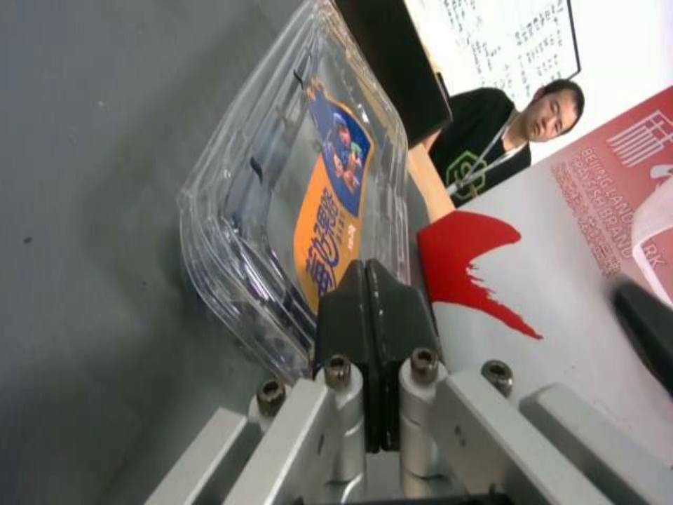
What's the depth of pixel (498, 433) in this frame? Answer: approx. 0.070 meters
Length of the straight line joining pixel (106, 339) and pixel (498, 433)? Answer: approx. 0.095 meters
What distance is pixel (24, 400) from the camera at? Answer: approx. 0.071 meters
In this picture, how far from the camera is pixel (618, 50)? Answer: approx. 2.375 meters
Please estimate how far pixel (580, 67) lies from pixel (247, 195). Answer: approx. 3.086 meters
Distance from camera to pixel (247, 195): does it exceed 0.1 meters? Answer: yes
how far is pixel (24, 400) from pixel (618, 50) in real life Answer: approx. 3.278 meters
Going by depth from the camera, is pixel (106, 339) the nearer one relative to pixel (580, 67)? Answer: yes
